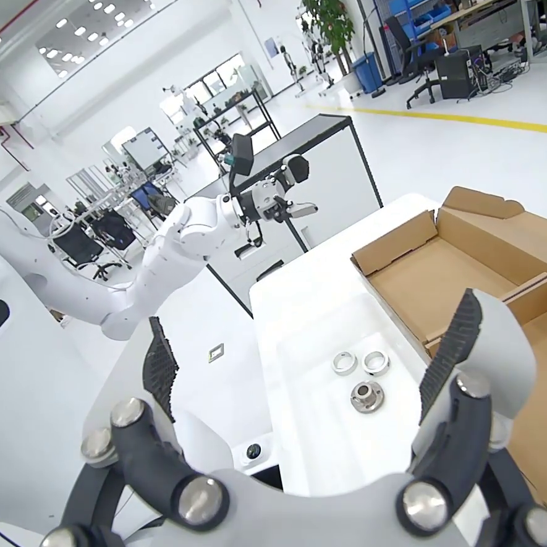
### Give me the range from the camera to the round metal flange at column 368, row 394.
about 473 millimetres

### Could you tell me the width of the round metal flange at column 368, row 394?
about 55 millimetres

